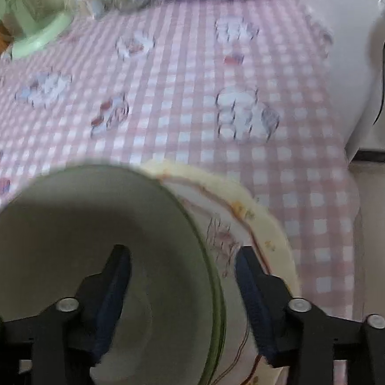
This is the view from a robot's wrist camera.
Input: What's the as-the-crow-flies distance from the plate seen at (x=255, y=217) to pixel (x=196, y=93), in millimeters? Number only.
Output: 180
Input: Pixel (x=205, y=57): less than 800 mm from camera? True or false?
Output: true
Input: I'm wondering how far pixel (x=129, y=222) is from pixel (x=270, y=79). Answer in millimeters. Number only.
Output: 251
